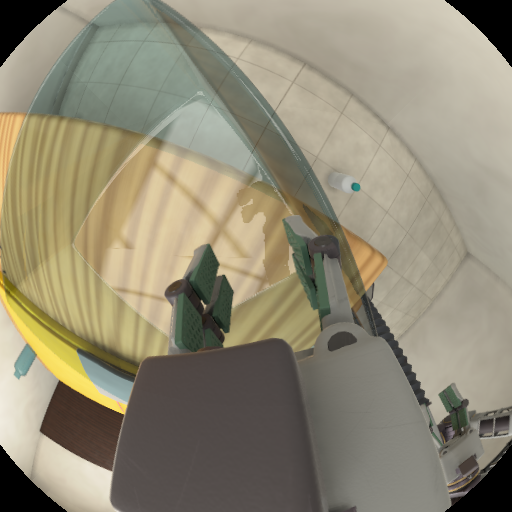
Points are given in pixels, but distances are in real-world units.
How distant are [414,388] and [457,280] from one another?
2.05m

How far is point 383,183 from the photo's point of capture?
3.036ft

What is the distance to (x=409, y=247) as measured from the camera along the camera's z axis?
3.804 feet

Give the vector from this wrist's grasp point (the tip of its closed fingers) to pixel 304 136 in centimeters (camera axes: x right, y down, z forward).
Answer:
(24.2, -60.7, 67.2)

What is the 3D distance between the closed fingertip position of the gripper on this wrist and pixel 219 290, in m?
0.03

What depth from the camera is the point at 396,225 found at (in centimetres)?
106.5

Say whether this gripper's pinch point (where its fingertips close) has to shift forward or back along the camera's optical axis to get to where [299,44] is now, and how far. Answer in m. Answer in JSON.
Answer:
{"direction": "forward", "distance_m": 0.316}

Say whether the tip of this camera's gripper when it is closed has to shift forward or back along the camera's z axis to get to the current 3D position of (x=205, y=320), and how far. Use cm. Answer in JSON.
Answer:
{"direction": "back", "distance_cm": 2.3}

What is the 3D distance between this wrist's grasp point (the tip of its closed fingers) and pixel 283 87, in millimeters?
1001

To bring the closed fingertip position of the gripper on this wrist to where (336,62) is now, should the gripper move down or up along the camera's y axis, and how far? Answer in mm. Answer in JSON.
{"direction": "up", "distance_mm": 862}

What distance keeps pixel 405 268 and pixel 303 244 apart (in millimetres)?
1692

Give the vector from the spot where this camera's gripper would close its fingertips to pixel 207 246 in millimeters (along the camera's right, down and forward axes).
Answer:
(-36, -17, 1)

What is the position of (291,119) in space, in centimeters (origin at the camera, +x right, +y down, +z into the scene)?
(17.4, -66.9, 76.3)

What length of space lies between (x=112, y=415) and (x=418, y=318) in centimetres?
404.0

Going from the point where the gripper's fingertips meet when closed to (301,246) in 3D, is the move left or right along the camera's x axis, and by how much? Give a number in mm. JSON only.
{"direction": "right", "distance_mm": 23}

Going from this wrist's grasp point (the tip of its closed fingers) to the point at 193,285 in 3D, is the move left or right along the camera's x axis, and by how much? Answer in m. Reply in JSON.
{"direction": "left", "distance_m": 0.036}

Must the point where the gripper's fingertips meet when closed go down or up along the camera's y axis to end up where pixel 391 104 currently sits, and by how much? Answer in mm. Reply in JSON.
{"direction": "up", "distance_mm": 730}

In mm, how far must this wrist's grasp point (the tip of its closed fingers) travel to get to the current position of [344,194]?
1029

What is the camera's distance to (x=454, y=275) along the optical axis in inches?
53.47

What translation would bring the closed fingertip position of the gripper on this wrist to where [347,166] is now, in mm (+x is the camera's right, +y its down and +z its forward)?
(498, -498, 747)
